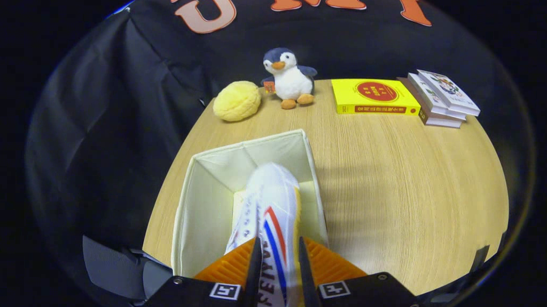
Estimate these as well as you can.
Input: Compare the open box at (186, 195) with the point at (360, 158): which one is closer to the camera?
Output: the open box at (186, 195)
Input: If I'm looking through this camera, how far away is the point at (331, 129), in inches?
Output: 17.2 in
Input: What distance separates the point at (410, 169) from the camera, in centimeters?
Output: 29.5 cm
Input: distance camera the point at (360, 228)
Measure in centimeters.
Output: 25.9 cm
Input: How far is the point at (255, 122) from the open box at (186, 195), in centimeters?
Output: 37.3 cm
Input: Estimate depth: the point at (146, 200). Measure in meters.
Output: 0.759 m
